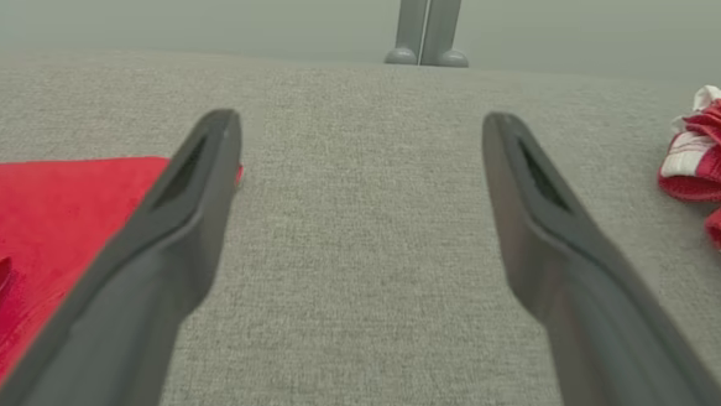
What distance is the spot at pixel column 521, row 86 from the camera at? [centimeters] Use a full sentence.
Relative to the camera, the spot at pixel column 521, row 86 sits at a depth of 43.0 centimeters.
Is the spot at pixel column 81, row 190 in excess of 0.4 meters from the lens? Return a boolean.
False
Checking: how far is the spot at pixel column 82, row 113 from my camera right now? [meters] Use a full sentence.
Relative to the camera, the spot at pixel column 82, row 113 sits at a depth of 0.343 meters.
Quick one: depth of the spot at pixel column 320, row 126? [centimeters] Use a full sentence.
From the viewpoint of this photo, the spot at pixel column 320, row 126 is 34.9 centimeters away.
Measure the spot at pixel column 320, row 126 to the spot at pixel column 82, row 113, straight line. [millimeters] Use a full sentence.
The spot at pixel column 320, row 126 and the spot at pixel column 82, row 113 are 140 millimeters apart.
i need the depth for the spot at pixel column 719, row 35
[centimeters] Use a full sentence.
The z-distance from the camera to the spot at pixel column 719, row 35 is 74.9 centimeters.
